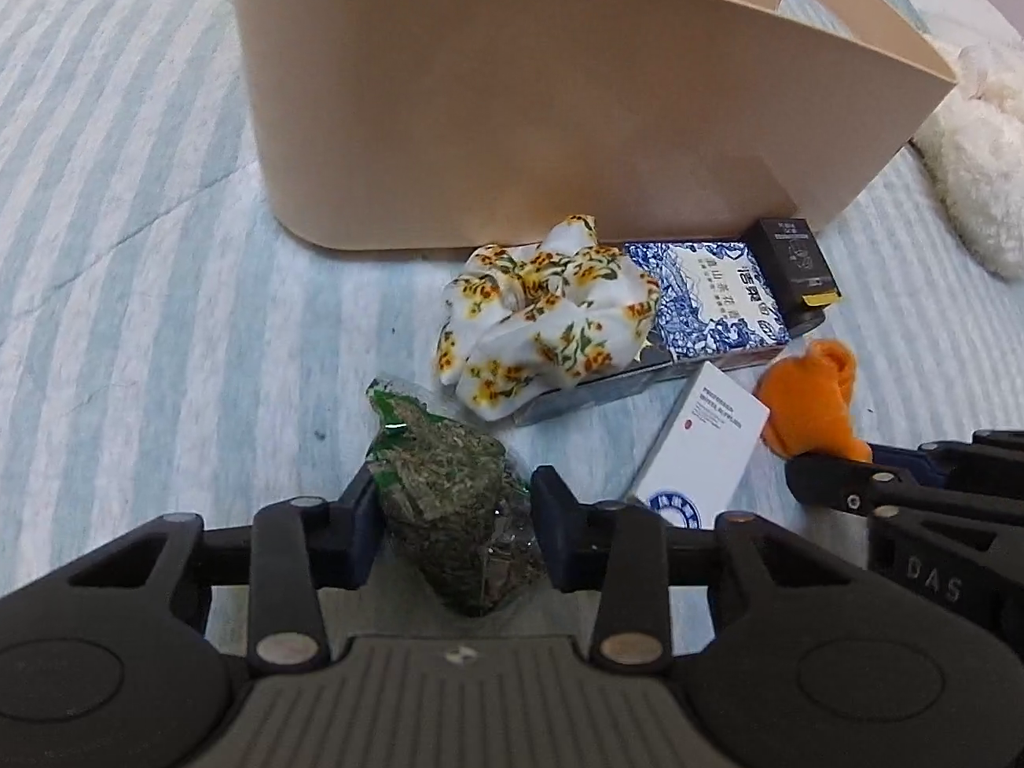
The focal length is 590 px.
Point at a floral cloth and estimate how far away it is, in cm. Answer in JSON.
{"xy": [562, 311], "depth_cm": 13.2}
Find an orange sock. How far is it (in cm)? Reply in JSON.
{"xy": [806, 393], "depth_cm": 17.6}
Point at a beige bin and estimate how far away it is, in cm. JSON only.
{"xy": [492, 34], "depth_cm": 11.8}
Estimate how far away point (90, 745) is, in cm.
3.8
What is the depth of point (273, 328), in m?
0.175
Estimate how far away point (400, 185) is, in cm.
16.3
